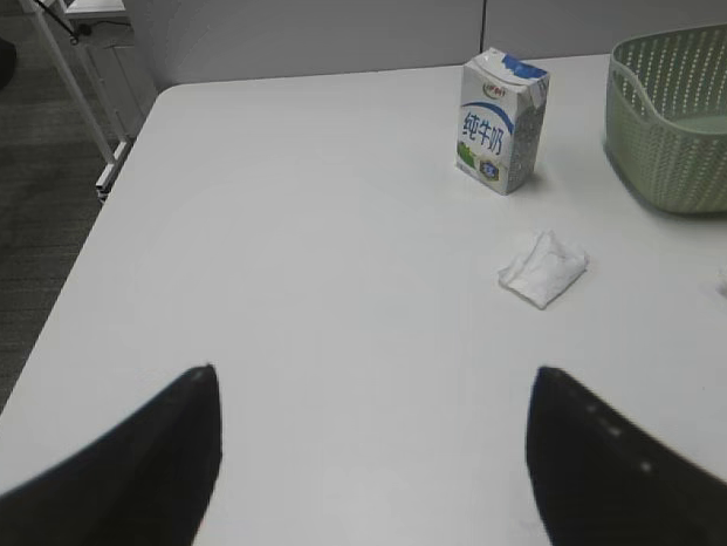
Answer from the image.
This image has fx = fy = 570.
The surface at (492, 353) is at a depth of 40 cm.
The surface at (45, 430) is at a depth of 38 cm.
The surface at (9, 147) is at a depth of 172 cm.
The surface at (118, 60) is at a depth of 112 cm.
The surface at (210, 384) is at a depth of 11 cm.
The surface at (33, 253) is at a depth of 141 cm.
